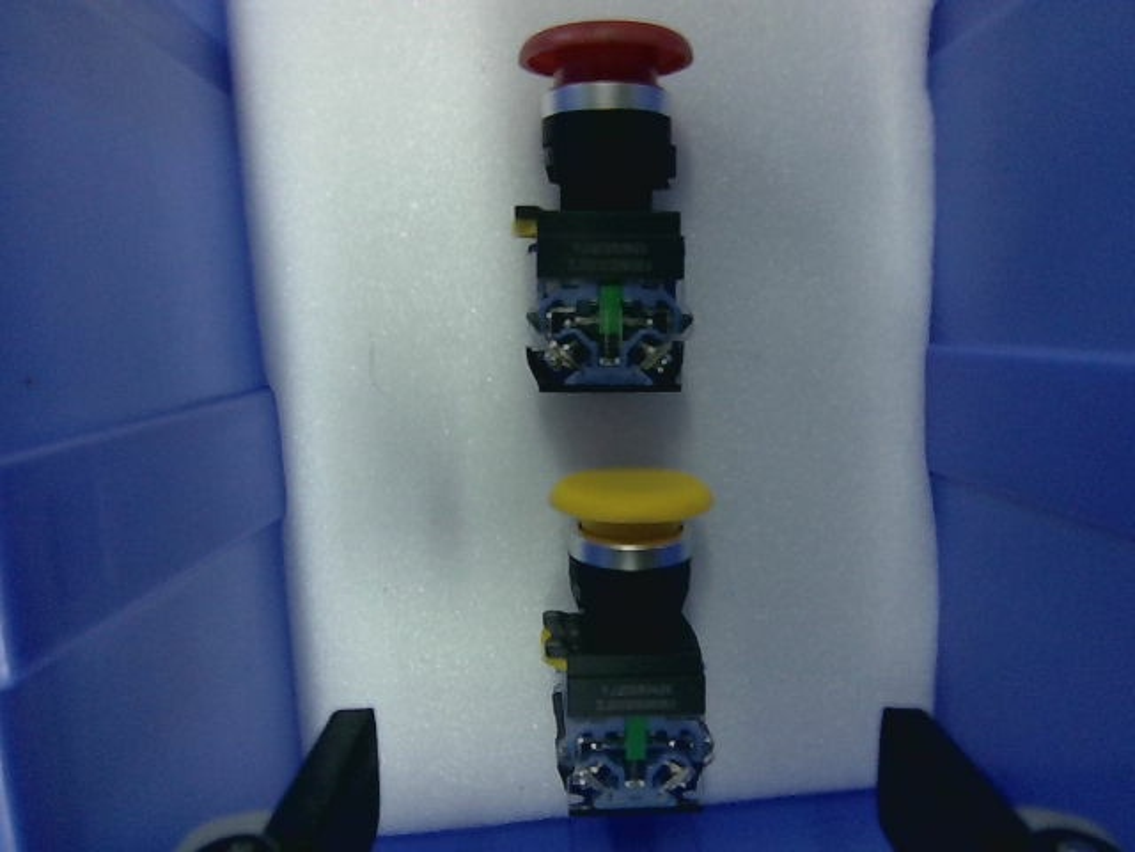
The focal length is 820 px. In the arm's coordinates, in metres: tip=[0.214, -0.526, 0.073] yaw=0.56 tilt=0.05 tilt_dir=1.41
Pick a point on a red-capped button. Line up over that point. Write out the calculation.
Red-capped button: at (625, 52)
Where the gripper would land: (623, 672)
Gap right in the image ~ 0.002 m
Gap up in the image ~ 0.135 m
Image right, in the arm's axes = (cos(yaw), sin(yaw)) = (cos(0.56), sin(0.56)) = (0.847, 0.531)
Image up, in the arm's axes = (-sin(yaw), cos(yaw)) = (-0.531, 0.847)
Move = gap right * image right + gap up * image up = 0.002 * (0.847, 0.531) + 0.135 * (-0.531, 0.847) = (-0.070, 0.115) m
Goal = tip + move = (0.214, -0.526) + (-0.070, 0.115) = (0.144, -0.411) m
Distance to move = sqrt((-0.070)**2 + 0.115**2) = 0.135 m
Lined up before moving (within 0.02 m)? 0.135 >= 0.02, so no
